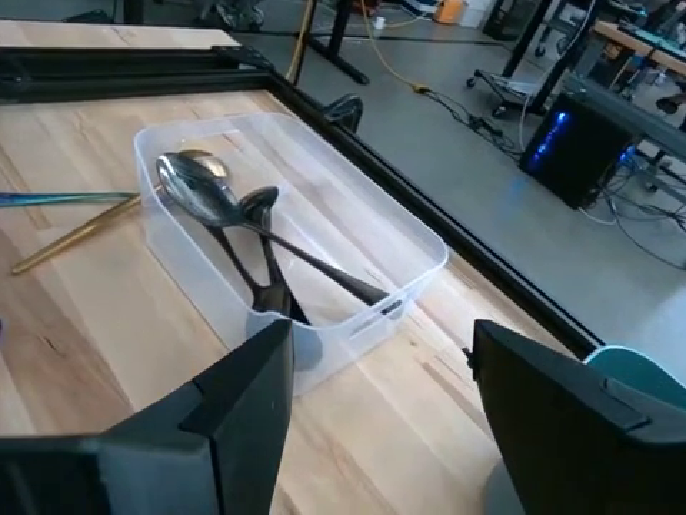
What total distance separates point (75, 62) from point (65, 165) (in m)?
0.168

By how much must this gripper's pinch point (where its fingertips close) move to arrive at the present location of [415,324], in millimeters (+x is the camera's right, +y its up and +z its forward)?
(46, -34, 259)

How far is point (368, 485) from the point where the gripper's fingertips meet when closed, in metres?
0.190

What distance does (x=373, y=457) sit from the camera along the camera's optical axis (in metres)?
0.276

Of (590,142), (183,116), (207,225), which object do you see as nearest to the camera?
(207,225)

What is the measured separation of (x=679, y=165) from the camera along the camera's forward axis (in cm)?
353.2

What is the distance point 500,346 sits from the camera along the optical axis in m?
0.090

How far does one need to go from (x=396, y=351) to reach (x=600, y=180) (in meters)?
2.803

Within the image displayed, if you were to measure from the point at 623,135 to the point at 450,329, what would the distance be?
8.732 ft

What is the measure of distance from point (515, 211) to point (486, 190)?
19.0 cm

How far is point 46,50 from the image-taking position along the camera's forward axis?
1.557 ft

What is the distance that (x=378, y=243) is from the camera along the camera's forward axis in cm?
42.9

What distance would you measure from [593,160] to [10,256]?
9.572 ft

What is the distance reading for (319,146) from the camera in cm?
50.5

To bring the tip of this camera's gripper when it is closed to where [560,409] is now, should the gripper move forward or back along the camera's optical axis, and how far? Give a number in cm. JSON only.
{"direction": "back", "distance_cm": 3.9}

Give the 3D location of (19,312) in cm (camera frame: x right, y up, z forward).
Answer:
(-19.4, -3.3, 27.6)

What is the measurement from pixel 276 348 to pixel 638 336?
2.364 meters

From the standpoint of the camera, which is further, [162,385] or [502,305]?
[502,305]

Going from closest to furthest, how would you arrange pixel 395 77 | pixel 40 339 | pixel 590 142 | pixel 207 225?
1. pixel 40 339
2. pixel 207 225
3. pixel 590 142
4. pixel 395 77

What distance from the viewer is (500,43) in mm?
4913

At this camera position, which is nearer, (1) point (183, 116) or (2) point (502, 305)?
(2) point (502, 305)

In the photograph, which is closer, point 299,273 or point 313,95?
point 299,273

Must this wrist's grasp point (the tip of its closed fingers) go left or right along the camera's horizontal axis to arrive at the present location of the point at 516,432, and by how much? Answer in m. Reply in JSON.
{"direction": "right", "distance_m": 0.021}

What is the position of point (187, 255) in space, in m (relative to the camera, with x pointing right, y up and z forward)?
(-0.100, 0.001, 0.298)

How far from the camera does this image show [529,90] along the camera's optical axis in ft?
11.501

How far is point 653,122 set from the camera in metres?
2.506

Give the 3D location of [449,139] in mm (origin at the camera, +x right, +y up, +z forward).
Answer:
(673, 744, 2923)
